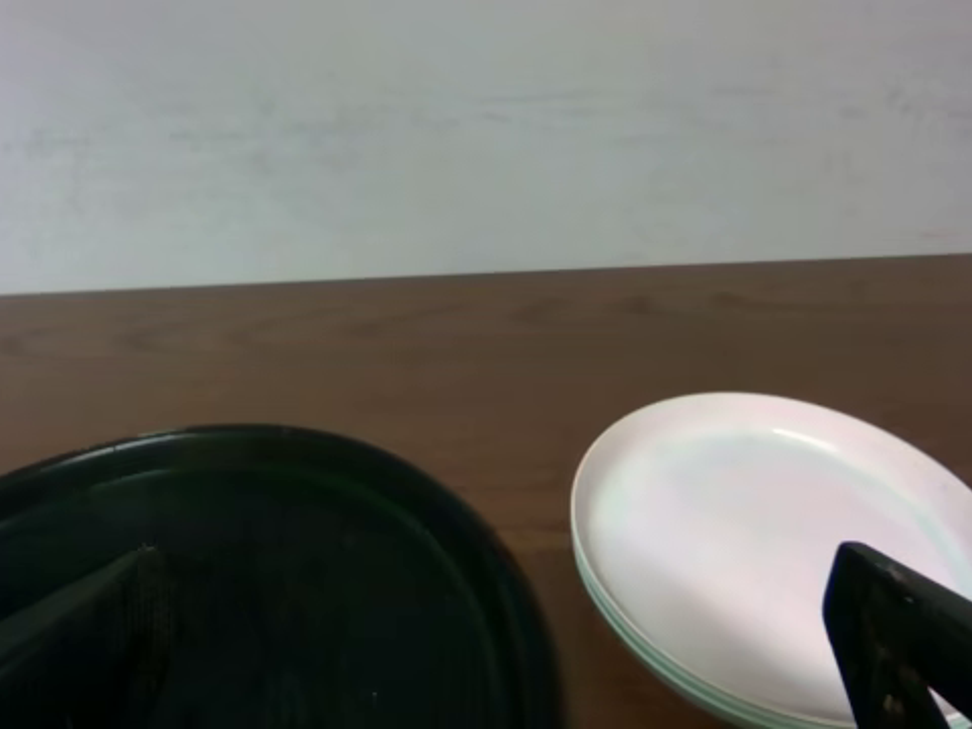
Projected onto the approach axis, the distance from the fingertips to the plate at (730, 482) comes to 21 cm.
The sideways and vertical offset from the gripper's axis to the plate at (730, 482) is 12 cm right and 13 cm down.
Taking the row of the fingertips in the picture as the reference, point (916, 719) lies below it.
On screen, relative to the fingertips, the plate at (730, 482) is higher.
